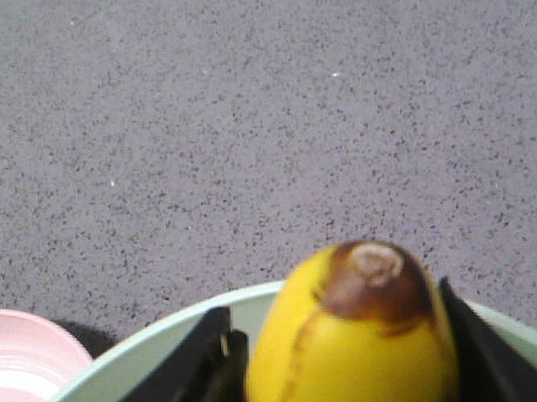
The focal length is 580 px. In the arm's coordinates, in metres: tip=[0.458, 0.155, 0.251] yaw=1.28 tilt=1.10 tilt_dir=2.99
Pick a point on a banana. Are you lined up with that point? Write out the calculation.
Banana: pixel (351, 374)
Going straight down, the gripper lands at: (341, 348)
Gap right in the picture ≈ 0.009 m
Gap up in the picture ≈ -0.019 m
Picture right, in the arm's axes = (cos(yaw), sin(yaw)) = (cos(1.28), sin(1.28)) = (0.287, 0.958)
Picture up, in the arm's axes = (-sin(yaw), cos(yaw)) = (-0.958, 0.287)
Move = gap right · picture right + gap up · picture up = 0.009 · (0.287, 0.958) + (-0.019) · (-0.958, 0.287) = (0.021, 0.003) m
Target = tip + move = (0.458, 0.155) + (0.021, 0.003) = (0.479, 0.158) m
Length of the move = √(0.021² + 0.003²) = 0.021 m
Lined up (within 0.02 m)? 0.021 ≥ 0.02, so no
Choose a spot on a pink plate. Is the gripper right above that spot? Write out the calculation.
Pink plate: pixel (13, 358)
Going straight down, the gripper lands at: (341, 348)
Gap right in the picture ≈ -0.187 m
Gap up in the picture ≈ 0.070 m
Picture right, in the arm's axes = (cos(yaw), sin(yaw)) = (cos(1.28), sin(1.28)) = (0.287, 0.958)
Picture up, in the arm's axes = (-sin(yaw), cos(yaw)) = (-0.958, 0.287)
Move = gap right · picture right + gap up · picture up = -0.187 · (0.287, 0.958) + 0.070 · (-0.958, 0.287) = (-0.121, -0.159) m
Target = tip + move = (0.458, 0.155) + (-0.121, -0.159) = (0.337, -0.004) m
Length of the move = √((-0.121)² + (-0.159)²) = 0.200 m
Lined up (within 0.02 m)? 0.200 ≥ 0.02, so no
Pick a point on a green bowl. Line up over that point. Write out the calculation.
Green bowl: pixel (115, 373)
Going straight down, the gripper lands at: (341, 348)
Gap right in the picture ≈ -0.074 m
Gap up in the picture ≈ 0.017 m, after correcting for the viewing angle (in raw pixels, the point is below the landing spot)
Picture right, in the arm's axes = (cos(yaw), sin(yaw)) = (cos(1.28), sin(1.28)) = (0.287, 0.958)
Picture up, in the arm's axes = (-sin(yaw), cos(yaw)) = (-0.958, 0.287)
Move = gap right · picture right + gap up · picture up = -0.074 · (0.287, 0.958) + 0.017 · (-0.958, 0.287) = (-0.038, -0.066) m
Target = tip + move = (0.458, 0.155) + (-0.038, -0.066) = (0.420, 0.089) m
Length of the move = √((-0.038)² + (-0.066)²) = 0.076 m
Lined up already (within 0.02 m)? 0.076 ≥ 0.02, so no
